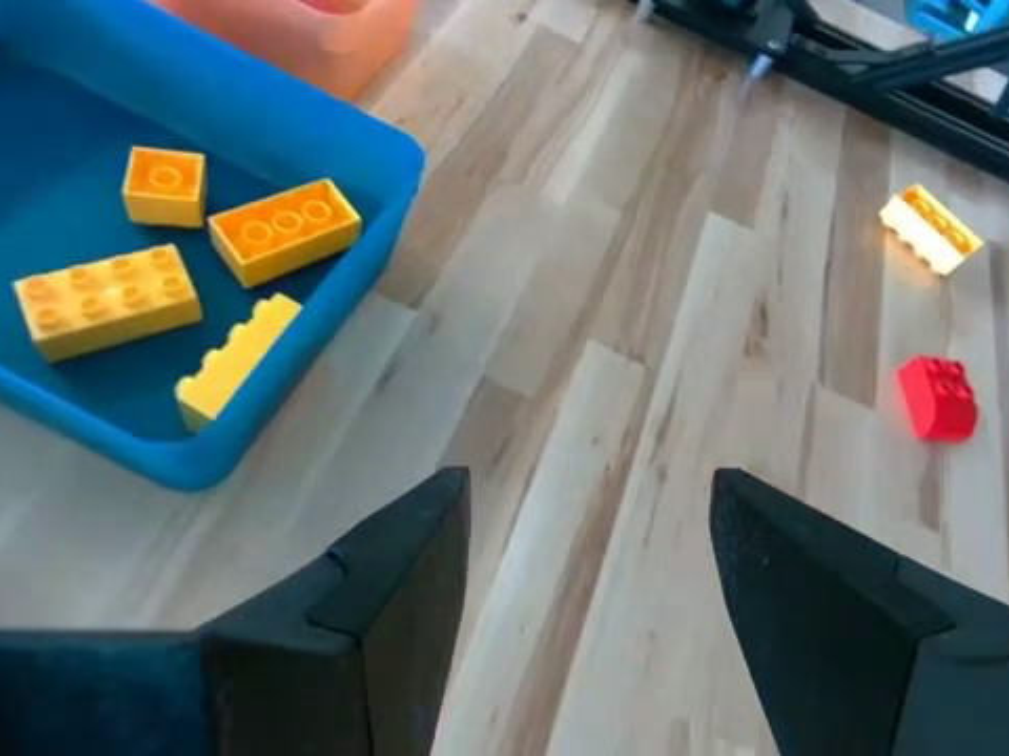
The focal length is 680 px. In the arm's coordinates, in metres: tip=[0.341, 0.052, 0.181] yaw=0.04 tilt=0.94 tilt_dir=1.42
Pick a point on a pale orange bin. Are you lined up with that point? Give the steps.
Pale orange bin: at (328, 40)
Going straight down, the gripper lands at: (444, 689)
Error right in the image ≈ -0.096 m
Error up in the image ≈ 0.308 m
Image right, in the arm's axes = (cos(yaw), sin(yaw)) = (cos(0.04), sin(0.04)) = (0.999, 0.040)
Image up, in the arm's axes = (-sin(yaw), cos(yaw)) = (-0.040, 0.999)
Move = error right × image right + error up × image up = -0.096 × (0.999, 0.040) + 0.308 × (-0.040, 0.999) = (-0.108, 0.304) m
Target = tip + move = (0.341, 0.052) + (-0.108, 0.304) = (0.233, 0.356) m
Length of the move = √((-0.108)² + 0.304²) = 0.323 m
Lined up (within 0.02 m)? 0.323 ≥ 0.02, so no
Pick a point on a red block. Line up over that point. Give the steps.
Red block: at (936, 387)
Going straight down, the gripper lands at: (444, 689)
Error right in the image ≈ 0.270 m
Error up in the image ≈ 0.169 m
Image right, in the arm's axes = (cos(yaw), sin(yaw)) = (cos(0.04), sin(0.04)) = (0.999, 0.040)
Image up, in the arm's axes = (-sin(yaw), cos(yaw)) = (-0.040, 0.999)
Move = error right × image right + error up × image up = 0.270 × (0.999, 0.040) + 0.169 × (-0.040, 0.999) = (0.263, 0.180) m
Target = tip + move = (0.341, 0.052) + (0.263, 0.180) = (0.604, 0.232) m
Length of the move = √(0.263² + 0.180²) = 0.319 m
Already lined up (within 0.02 m)? 0.319 ≥ 0.02, so no
